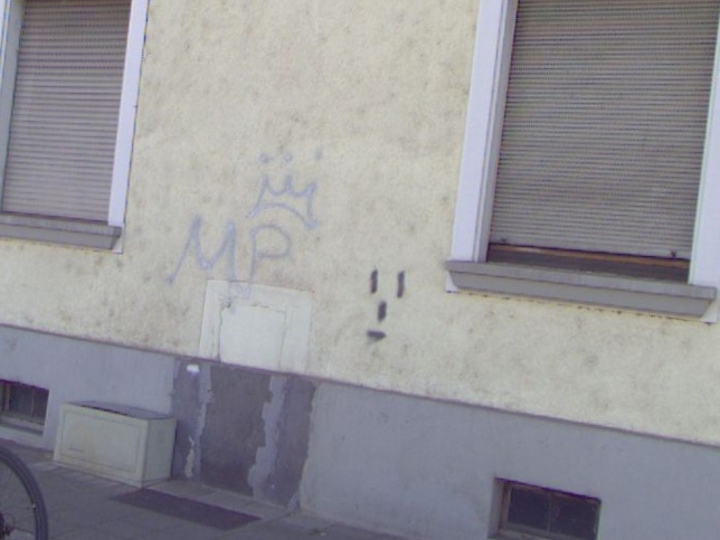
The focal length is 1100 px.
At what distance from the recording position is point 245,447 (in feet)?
24.3

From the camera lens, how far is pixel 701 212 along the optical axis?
21.5 feet

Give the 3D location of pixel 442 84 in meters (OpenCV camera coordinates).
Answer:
(0.49, -1.12, 7.11)

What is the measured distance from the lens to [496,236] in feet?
23.3

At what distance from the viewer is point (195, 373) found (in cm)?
760

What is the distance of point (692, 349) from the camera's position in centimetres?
648

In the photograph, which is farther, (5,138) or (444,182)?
(5,138)

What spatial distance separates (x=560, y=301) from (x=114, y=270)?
323cm

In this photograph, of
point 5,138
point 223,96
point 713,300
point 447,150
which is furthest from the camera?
point 5,138

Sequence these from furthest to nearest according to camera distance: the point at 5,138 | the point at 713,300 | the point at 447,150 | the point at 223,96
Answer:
1. the point at 5,138
2. the point at 223,96
3. the point at 447,150
4. the point at 713,300

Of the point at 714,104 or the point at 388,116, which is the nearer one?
the point at 714,104

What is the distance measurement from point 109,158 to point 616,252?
3750 mm

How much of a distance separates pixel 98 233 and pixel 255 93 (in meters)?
1.52

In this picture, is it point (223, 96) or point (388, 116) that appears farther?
point (223, 96)

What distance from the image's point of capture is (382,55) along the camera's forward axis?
23.8 ft

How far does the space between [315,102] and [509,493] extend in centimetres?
272

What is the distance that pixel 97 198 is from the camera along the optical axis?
27.1ft

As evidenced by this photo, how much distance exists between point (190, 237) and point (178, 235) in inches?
4.9

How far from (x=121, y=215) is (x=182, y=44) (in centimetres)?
127

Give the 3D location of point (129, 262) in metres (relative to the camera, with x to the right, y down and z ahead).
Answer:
(-1.69, -0.06, 7.93)

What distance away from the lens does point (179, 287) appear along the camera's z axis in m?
7.77

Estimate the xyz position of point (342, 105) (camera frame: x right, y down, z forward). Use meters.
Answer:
(-0.13, -1.04, 7.36)

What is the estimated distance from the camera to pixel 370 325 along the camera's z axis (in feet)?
23.7
